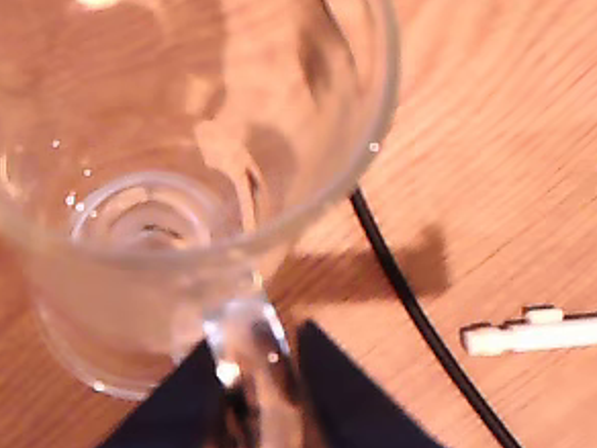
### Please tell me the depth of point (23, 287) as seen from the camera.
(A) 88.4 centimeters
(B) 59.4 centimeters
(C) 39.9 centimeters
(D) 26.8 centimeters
(D)

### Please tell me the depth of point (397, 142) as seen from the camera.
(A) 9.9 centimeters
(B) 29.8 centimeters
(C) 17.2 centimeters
(B)

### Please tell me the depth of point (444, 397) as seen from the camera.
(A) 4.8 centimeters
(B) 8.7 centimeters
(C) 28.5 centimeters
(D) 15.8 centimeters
(C)

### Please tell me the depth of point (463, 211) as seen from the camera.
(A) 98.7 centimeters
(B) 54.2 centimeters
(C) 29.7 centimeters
(C)

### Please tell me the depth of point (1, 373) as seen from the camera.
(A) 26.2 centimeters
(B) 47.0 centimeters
(A)

